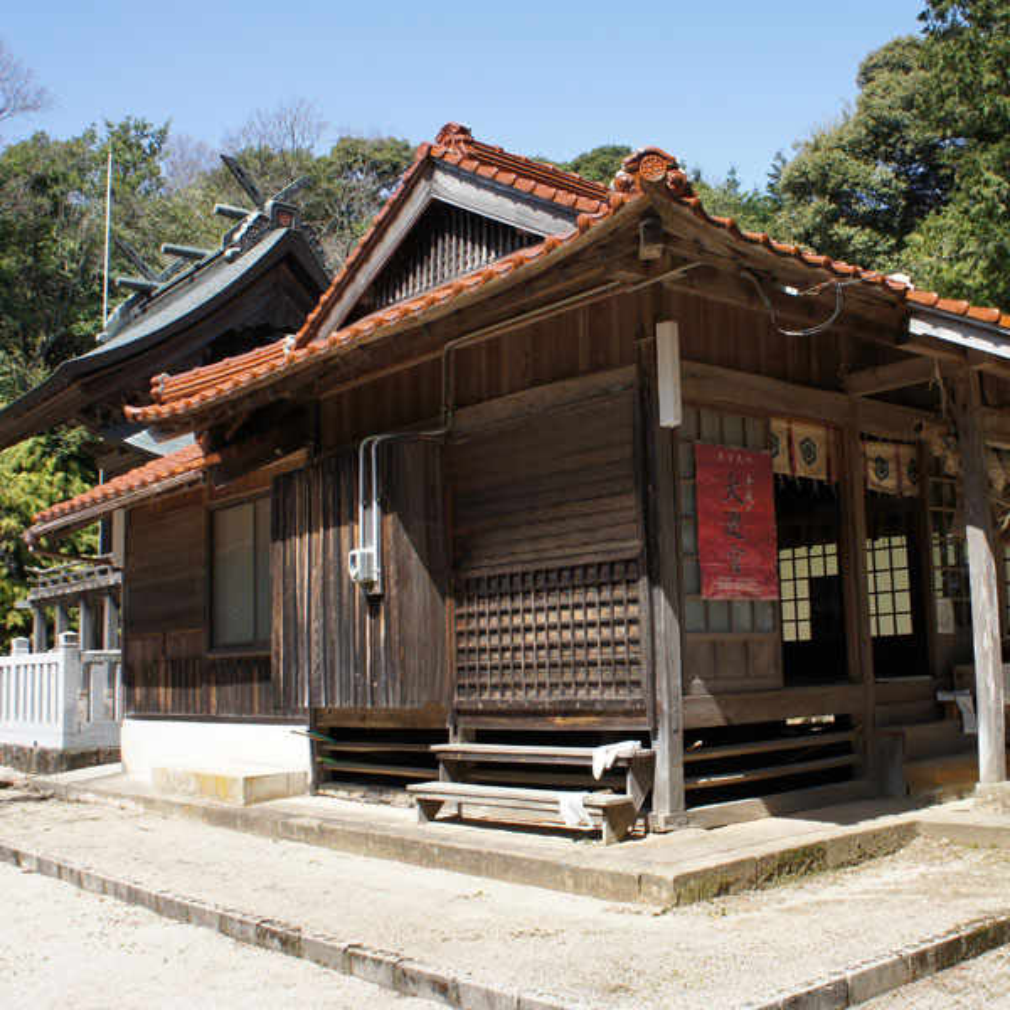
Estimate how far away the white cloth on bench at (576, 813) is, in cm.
688.7
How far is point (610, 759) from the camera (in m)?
6.824
